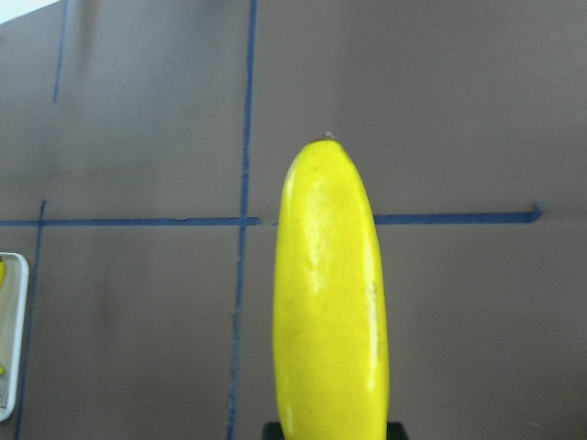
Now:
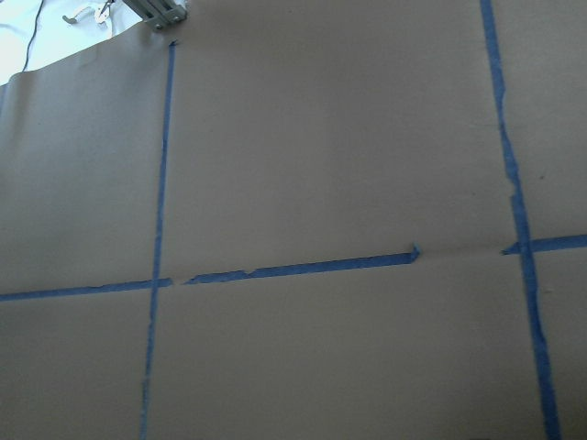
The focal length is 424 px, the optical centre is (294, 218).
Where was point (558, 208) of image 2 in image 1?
out of view
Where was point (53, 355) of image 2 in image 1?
[139, 282]
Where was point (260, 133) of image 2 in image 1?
[360, 69]
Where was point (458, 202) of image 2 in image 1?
out of view
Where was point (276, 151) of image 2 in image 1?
[379, 91]
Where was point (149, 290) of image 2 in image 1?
[237, 227]
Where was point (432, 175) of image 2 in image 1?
[563, 130]
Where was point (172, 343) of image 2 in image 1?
[263, 281]
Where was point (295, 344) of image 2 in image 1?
[394, 293]
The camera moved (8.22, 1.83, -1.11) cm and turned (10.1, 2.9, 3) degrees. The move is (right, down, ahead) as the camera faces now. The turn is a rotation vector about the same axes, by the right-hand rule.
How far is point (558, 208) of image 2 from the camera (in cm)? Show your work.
Match in image 1: out of view, so can't triangulate
Estimated depth ~ 34.5 cm
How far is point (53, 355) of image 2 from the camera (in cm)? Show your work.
Match in image 1: (139, 282)
Lens distortion: small
Without the rotation = (139, 282) rotated by (-10.1, -2.9, -3) degrees = (112, 373)
Shift in x = 112 - 53 = 59 px
Pixels from centre = 112 - 294 = -182 px
Depth = (focal length * move right - pixels from centre * move ahead) / shift = (424 * 8.22 - (-182) * (-1.11)) / 59 = (3485.28 - 202.02) / 59 = 3283.26 / 59 = 55.6 cm
